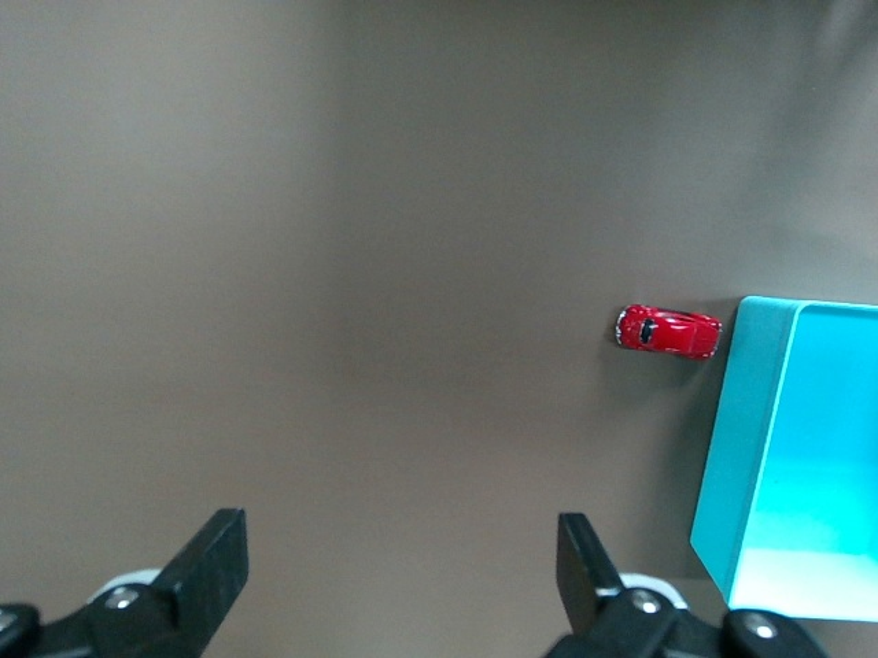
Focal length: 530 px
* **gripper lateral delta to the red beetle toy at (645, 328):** 201 mm to the right
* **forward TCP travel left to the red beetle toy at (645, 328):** 329 mm
